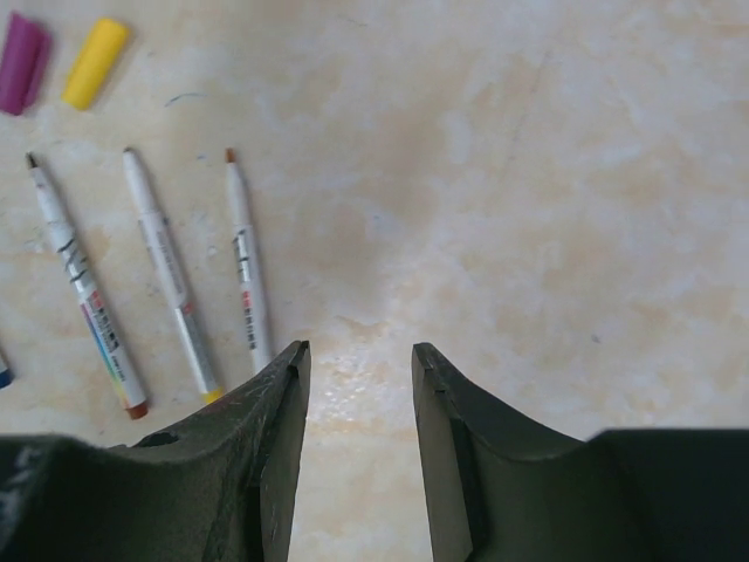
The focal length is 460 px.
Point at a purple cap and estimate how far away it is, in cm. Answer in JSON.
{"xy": [23, 61], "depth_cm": 19.6}
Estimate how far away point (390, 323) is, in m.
0.243
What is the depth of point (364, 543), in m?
0.269
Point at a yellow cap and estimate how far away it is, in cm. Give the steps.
Position in the image: (96, 59)
Endpoints: (73, 107), (116, 21)
Apparent size = sqrt((116 - 73)^2 + (107 - 21)^2) = 96 px
Actual size ≈ 4.2 cm
Depth = focal length * actual size / apparent size = 460 * 4.2 / 96 = 20.1 cm
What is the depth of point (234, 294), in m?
0.233
